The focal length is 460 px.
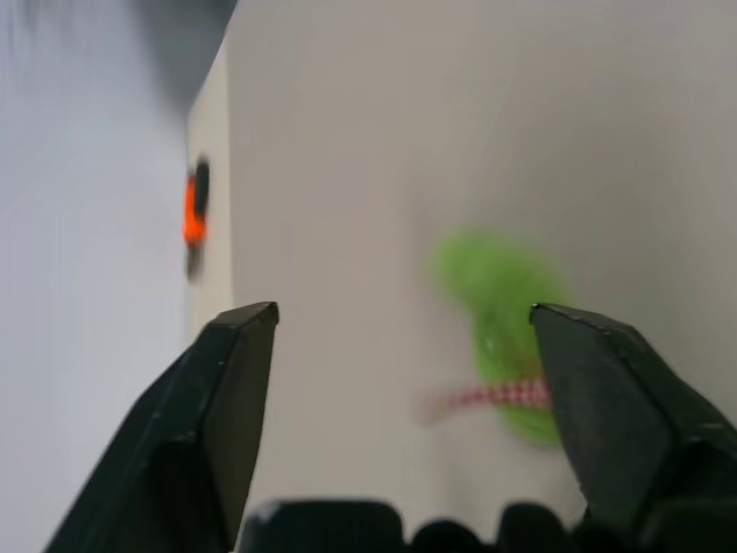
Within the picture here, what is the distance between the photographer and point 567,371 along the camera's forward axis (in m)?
0.09

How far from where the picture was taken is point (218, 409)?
6.4 cm

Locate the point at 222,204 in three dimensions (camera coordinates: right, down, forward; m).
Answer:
(-0.153, -0.076, 0.483)

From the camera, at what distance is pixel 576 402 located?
0.08 meters

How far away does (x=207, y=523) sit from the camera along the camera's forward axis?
6.5 centimetres

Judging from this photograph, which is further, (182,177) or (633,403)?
(182,177)

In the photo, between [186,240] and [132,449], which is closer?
[132,449]

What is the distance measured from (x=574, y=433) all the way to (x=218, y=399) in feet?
0.20

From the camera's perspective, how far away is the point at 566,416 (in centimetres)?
8.5

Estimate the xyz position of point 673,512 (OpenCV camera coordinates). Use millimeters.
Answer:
(34, 27, 51)

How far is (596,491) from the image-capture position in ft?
0.24

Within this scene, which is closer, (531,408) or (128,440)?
(128,440)

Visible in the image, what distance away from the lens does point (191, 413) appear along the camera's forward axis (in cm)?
6.1

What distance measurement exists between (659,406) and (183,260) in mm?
598

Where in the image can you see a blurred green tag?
(498, 303)

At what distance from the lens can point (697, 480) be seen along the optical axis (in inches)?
2.40

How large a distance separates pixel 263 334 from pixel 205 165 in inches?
20.27
